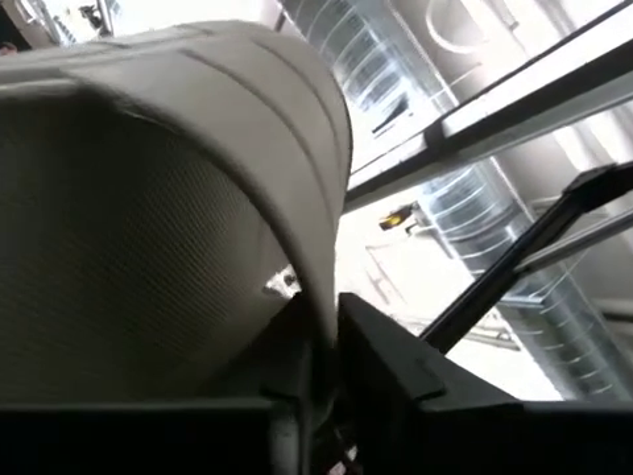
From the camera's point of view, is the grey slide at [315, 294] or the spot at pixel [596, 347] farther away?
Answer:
the spot at pixel [596, 347]
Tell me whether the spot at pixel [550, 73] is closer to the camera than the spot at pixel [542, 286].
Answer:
yes
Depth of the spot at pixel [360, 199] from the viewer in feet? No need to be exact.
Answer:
8 feet
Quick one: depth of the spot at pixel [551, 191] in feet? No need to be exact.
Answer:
7 feet
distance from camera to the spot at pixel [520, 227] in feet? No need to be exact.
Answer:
8 feet
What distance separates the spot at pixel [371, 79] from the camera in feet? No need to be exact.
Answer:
8 feet
